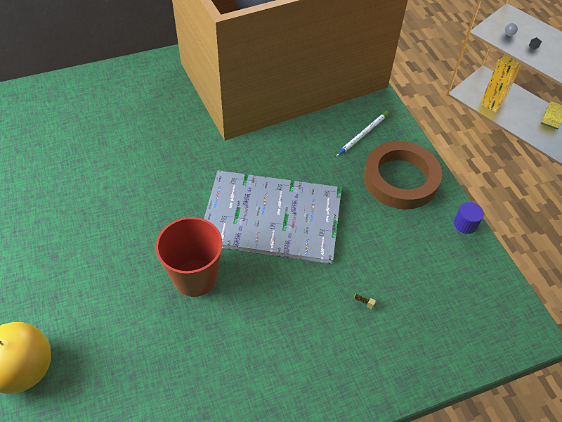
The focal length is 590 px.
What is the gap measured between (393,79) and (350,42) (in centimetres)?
155.4

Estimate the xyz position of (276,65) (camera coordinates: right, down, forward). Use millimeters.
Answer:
(-7, -210, 851)

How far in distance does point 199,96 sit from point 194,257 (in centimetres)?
31.7

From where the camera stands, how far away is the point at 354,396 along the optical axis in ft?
2.282

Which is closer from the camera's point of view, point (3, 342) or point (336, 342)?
point (3, 342)

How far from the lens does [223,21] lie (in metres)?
0.752

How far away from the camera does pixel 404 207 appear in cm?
85.3

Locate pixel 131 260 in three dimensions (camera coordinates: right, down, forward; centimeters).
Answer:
(-20.1, 6.7, 79.5)

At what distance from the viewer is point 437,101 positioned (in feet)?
7.557

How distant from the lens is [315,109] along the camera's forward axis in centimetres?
96.7

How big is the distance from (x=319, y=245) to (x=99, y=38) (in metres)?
0.717

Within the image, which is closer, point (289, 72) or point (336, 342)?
point (336, 342)

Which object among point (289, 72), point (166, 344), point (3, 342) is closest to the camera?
point (3, 342)

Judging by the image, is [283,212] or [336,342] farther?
[283,212]

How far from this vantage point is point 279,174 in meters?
0.890

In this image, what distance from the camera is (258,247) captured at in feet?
2.628

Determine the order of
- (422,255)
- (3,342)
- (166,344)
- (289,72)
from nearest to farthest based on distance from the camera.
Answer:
(3,342), (166,344), (422,255), (289,72)

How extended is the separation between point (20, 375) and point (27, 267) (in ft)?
0.602

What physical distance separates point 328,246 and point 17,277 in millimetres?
413

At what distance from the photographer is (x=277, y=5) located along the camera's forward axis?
772 mm

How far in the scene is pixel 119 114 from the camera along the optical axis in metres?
0.954

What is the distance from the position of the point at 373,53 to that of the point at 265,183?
27.2cm

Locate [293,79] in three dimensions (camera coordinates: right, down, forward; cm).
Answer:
(2.0, -19.8, 89.0)
